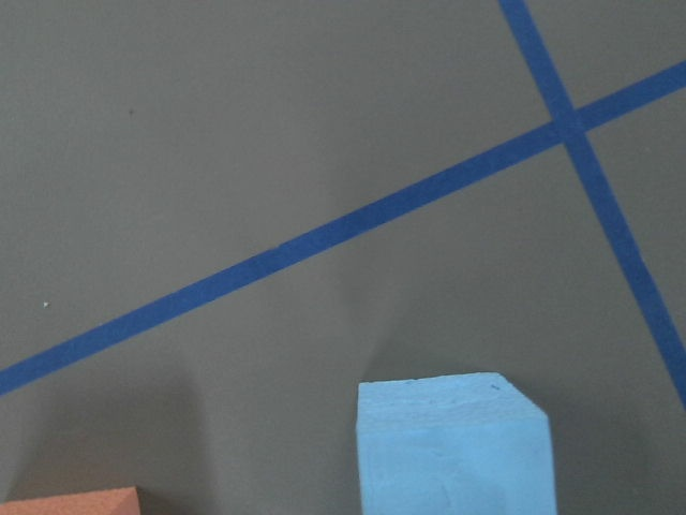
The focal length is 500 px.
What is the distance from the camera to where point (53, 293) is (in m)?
0.21

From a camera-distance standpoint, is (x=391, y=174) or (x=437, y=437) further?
(x=391, y=174)

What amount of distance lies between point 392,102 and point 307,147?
1.58 inches

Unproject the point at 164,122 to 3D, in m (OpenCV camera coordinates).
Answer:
(-0.075, -0.057, 0.209)

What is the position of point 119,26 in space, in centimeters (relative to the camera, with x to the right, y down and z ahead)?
(-9.4, -9.8, 20.8)

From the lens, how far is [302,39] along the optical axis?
20.7 cm

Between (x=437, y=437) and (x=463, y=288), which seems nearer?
(x=437, y=437)

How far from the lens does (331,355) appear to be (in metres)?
0.21

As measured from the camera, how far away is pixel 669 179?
20.6 centimetres

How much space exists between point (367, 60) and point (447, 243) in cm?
8.3

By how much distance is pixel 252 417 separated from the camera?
8.33 inches

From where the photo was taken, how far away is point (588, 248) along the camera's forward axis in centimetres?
20.7

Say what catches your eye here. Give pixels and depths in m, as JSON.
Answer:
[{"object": "block", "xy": [457, 445], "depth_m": 0.150}]

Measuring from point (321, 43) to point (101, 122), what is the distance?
0.10m

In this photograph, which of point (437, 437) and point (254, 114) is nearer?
point (437, 437)

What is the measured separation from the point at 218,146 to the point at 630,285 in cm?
18.2

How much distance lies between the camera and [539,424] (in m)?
0.15

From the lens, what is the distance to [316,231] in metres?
0.21
